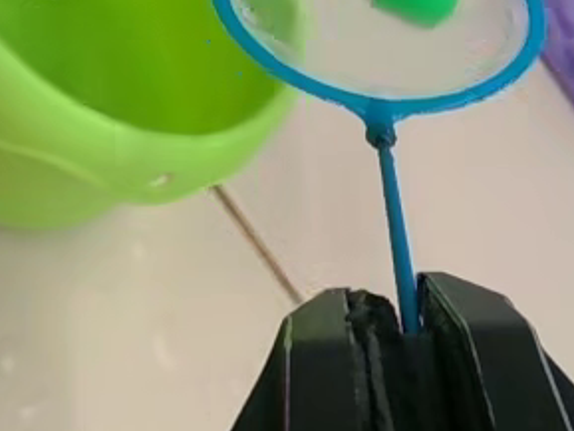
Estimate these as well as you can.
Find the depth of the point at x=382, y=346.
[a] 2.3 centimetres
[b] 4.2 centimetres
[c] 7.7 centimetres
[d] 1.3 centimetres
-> c
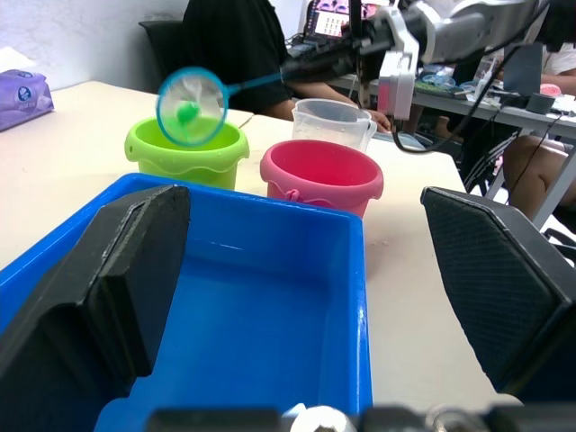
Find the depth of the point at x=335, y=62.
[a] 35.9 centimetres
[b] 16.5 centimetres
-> a
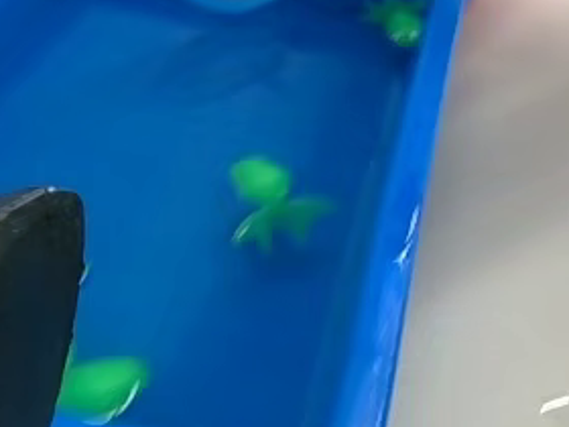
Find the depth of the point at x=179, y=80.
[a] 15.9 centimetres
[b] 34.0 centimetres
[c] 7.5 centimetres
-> b
